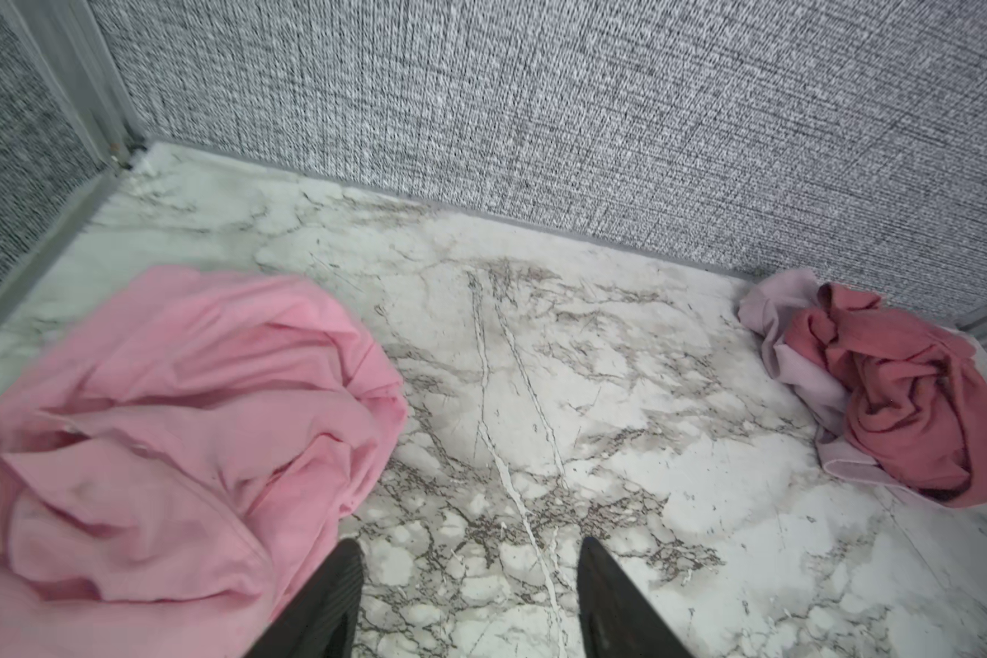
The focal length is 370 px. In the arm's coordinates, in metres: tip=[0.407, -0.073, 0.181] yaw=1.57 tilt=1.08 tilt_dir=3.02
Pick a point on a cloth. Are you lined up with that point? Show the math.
Cloth: at (161, 474)
Spot straight below the gripper: (398, 596)
Error right in the picture: about -0.121 m
Error up in the picture: about 0.043 m
Picture right, in the arm's axes = (cos(yaw), sin(yaw)) = (cos(1.57), sin(1.57)) = (0.001, 1.000)
Picture up, in the arm's axes = (-sin(yaw), cos(yaw)) = (-1.000, 0.001)
Move = error right * picture right + error up * picture up = -0.121 * (0.001, 1.000) + 0.043 * (-1.000, 0.001) = (-0.043, -0.121) m
Goal = tip + move = (0.407, -0.073) + (-0.043, -0.121) = (0.364, -0.194) m
Distance to move = sqrt((-0.043)^2 + (-0.121)^2) = 0.128 m
Lined up (within 0.02 m)? 0.128 >= 0.02, so no
